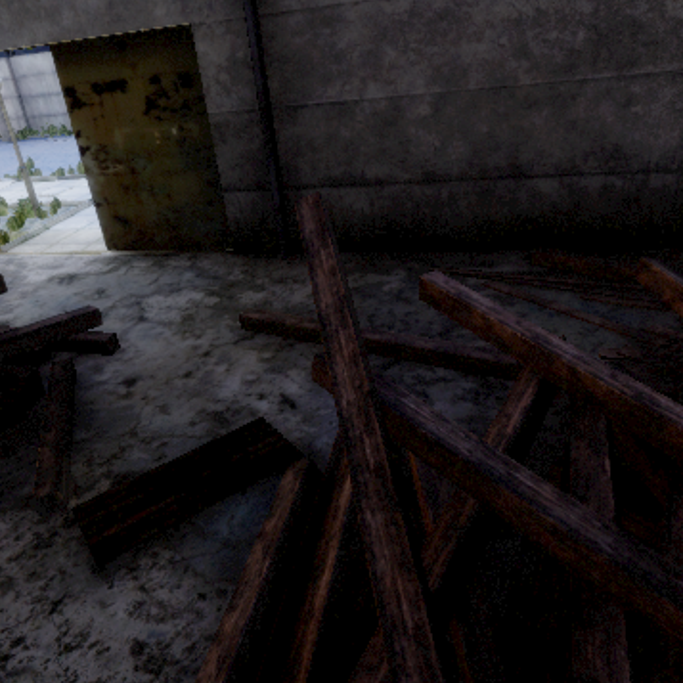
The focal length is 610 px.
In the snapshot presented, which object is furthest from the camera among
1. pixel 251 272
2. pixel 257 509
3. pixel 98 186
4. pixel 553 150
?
pixel 98 186

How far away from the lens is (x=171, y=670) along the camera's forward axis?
4176mm

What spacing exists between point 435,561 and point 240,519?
2.15m

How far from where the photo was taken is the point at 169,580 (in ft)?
15.8

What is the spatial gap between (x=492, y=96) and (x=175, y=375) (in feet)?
19.4

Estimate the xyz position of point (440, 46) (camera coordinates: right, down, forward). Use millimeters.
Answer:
(1386, -4211, 8586)

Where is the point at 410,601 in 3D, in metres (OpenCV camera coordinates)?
(0.33, 1.28, 3.16)

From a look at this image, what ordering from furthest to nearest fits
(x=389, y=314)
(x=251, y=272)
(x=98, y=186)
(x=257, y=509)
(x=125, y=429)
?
(x=98, y=186)
(x=251, y=272)
(x=389, y=314)
(x=125, y=429)
(x=257, y=509)

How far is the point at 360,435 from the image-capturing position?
3.82 m

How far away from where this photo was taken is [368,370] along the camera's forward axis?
13.8ft

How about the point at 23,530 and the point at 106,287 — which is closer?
the point at 23,530

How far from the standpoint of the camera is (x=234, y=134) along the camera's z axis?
990cm

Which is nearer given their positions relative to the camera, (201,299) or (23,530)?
(23,530)

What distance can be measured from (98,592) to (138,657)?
29.0 inches

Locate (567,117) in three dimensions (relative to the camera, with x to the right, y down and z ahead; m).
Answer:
(3.16, -3.19, 8.71)

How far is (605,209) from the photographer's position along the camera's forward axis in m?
9.24

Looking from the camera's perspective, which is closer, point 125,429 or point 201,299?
point 125,429

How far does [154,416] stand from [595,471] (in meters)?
4.59

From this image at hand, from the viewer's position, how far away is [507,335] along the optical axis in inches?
203

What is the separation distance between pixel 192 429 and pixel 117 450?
787mm

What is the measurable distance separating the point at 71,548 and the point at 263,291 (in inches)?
201

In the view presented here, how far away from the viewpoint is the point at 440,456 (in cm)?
387

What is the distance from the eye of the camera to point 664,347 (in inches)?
276
